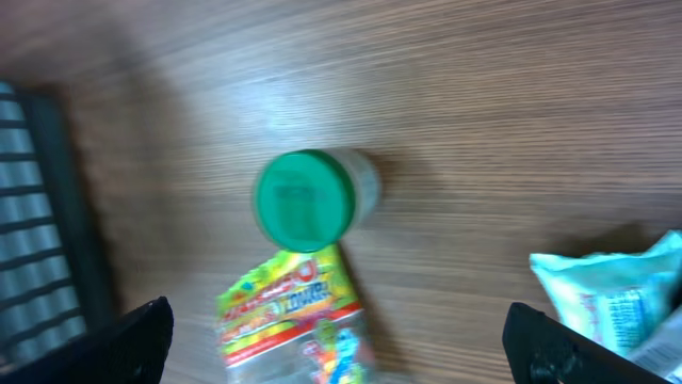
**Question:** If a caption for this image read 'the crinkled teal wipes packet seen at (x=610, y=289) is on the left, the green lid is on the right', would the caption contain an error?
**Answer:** yes

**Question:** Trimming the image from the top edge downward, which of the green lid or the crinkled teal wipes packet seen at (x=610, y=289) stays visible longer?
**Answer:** the crinkled teal wipes packet

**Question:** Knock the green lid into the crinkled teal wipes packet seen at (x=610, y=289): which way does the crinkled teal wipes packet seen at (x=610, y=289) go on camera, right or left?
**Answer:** right

